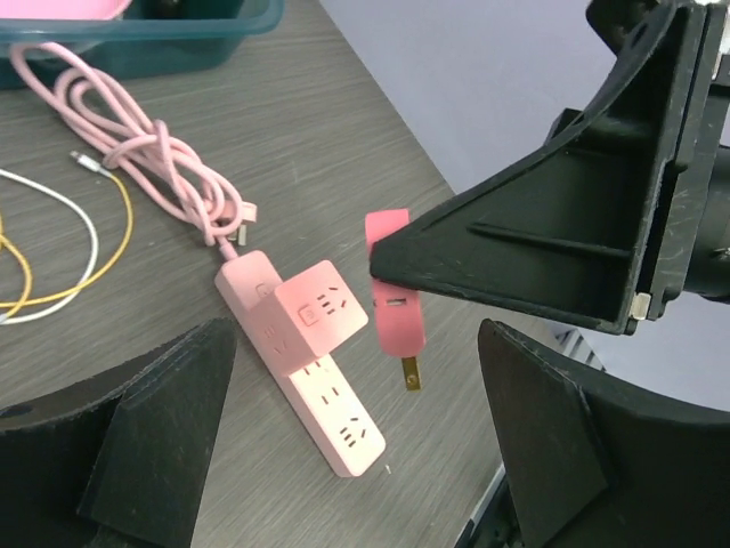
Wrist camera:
Report the depth difference of point (x=154, y=336) with respect to point (x=147, y=383). Give it in centimetres. The distance from the camera to point (x=154, y=336) exceeds that to point (x=147, y=383) by 24.3 cm.
depth of point (x=172, y=219)
Give it in centimetres. Point (x=172, y=219) sits 38.0 cm from the camera.
Can you tell if point (x=428, y=517) is closer to the camera than point (x=290, y=287)? (Y/N) N
Estimate the true distance between point (x=172, y=219) and point (x=147, y=383). Give it in centimetres. The distance from point (x=172, y=219) to point (x=147, y=383) is 32.2 cm.
Measure the straight-line distance from point (x=154, y=336) to point (x=115, y=140). Give it in centimetres. The Euclidean distance from point (x=154, y=336) to point (x=115, y=140) measures 16.3 cm.
What's nearer the camera in this picture, point (x=448, y=88) or point (x=115, y=140)? Depth-wise, of point (x=448, y=88) and point (x=115, y=140), the nearer is point (x=115, y=140).
